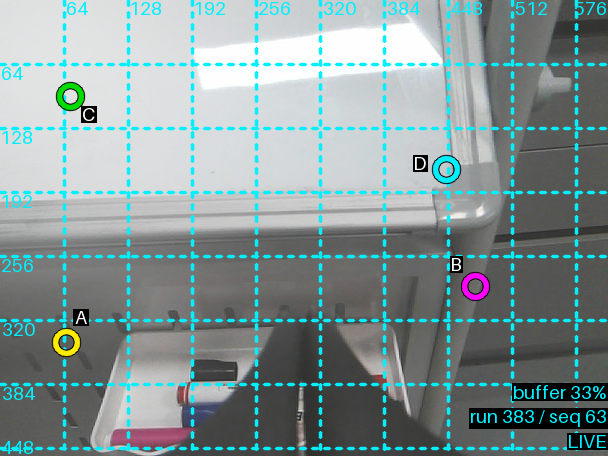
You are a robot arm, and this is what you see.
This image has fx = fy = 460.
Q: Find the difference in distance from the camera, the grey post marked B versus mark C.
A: 2.7 inches
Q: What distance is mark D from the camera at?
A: 9.0 inches
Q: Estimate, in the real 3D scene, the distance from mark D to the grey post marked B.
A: 4.3 inches
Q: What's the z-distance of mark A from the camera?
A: 13.8 inches
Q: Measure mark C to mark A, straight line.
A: 8.0 inches
